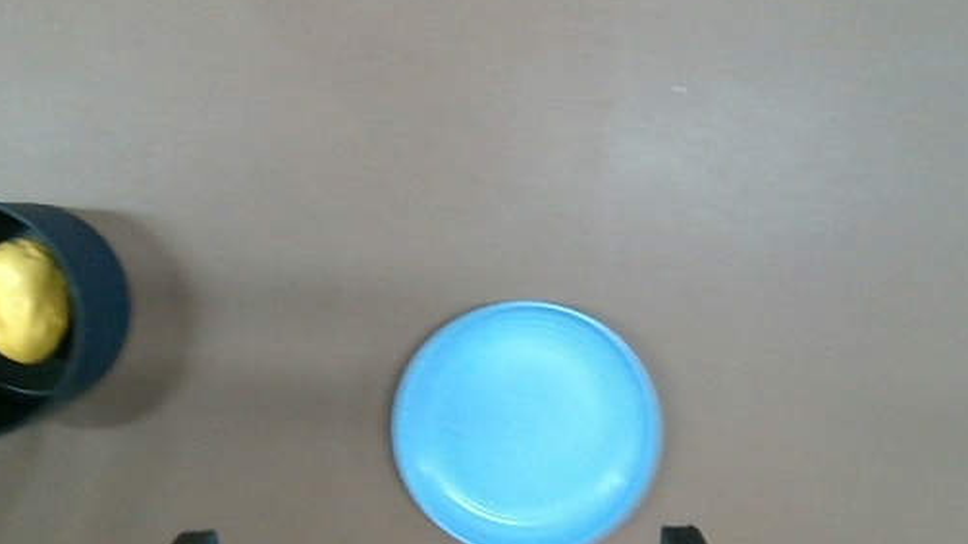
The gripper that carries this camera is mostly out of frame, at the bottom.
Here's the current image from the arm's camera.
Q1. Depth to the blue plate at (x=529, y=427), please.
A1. about 22.7 inches

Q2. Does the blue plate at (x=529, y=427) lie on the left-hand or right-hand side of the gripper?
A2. right

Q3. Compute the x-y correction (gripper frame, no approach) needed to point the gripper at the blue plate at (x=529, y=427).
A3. 1.7 inches right and 4.3 inches down

